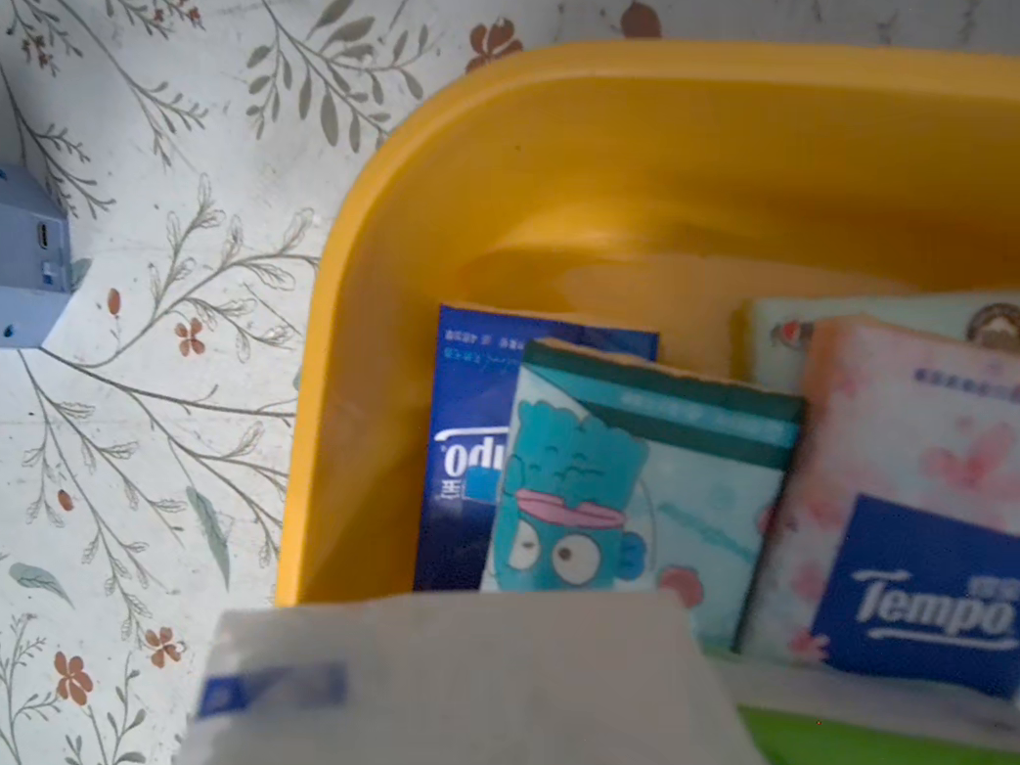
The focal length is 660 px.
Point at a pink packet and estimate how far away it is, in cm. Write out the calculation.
Pixel: (981, 476)
Opposite edges: (941, 680), (1017, 353)
Size in the image = √((1017 − 941)² + (680 − 353)²) = 336 px
Actual size ≈ 5.0 cm
Distance = focal length × actual size / size in the image = 660 × 5.0 / 336 = 9.8 cm
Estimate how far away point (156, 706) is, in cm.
23.6
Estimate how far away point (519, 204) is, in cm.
15.0
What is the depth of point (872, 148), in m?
0.10
